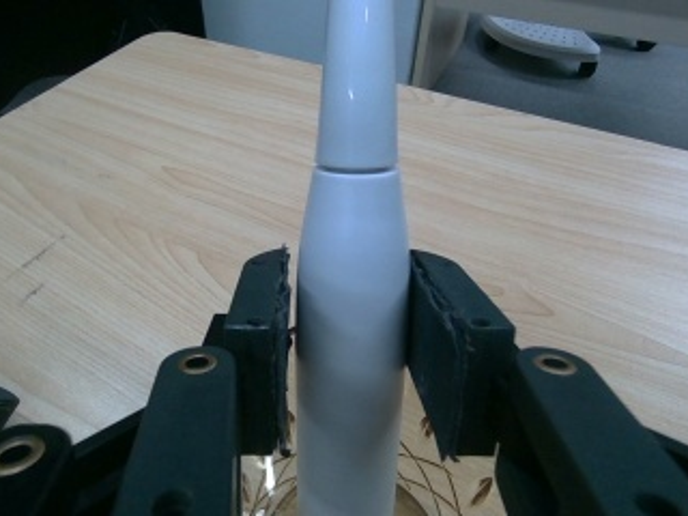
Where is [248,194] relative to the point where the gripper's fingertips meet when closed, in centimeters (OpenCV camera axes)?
(-6.2, -4.7, 18.4)

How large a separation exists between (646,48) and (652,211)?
191.0 cm

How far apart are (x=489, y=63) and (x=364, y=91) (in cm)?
184.8

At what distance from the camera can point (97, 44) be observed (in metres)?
1.353

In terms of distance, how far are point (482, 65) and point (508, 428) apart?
73.07 inches

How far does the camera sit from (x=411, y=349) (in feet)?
0.317

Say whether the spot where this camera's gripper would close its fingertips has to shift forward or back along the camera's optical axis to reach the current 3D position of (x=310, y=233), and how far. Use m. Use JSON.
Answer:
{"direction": "back", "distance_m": 0.022}

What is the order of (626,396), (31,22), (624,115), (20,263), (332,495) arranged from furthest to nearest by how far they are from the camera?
(624,115)
(31,22)
(20,263)
(626,396)
(332,495)

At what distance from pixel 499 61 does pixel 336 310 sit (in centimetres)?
188.2

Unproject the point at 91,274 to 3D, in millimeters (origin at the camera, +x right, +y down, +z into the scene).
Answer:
(-140, 9, 247)

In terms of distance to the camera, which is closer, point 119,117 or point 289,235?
point 289,235

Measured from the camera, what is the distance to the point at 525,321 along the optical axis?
24.0cm

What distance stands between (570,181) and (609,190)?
0.023 m

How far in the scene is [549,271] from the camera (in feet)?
0.865

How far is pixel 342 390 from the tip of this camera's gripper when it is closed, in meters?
0.028

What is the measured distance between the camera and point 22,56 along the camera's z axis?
1297mm

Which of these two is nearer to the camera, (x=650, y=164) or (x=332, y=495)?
(x=332, y=495)

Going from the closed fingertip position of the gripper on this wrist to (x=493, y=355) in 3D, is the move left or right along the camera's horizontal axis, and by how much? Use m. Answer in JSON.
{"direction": "right", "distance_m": 0.023}

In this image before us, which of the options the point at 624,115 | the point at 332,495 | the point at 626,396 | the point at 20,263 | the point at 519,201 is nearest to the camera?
the point at 332,495

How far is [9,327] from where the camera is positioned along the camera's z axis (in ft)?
0.732

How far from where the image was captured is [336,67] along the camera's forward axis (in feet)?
0.277

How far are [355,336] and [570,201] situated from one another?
259mm

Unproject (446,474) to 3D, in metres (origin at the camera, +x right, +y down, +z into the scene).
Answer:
(0.040, 0.086, 0.188)

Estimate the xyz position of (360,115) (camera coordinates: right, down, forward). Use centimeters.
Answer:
(0.3, -2.6, 8.4)

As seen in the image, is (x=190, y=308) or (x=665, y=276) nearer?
(x=190, y=308)

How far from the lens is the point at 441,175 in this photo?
317 millimetres

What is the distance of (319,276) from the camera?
9.0 centimetres
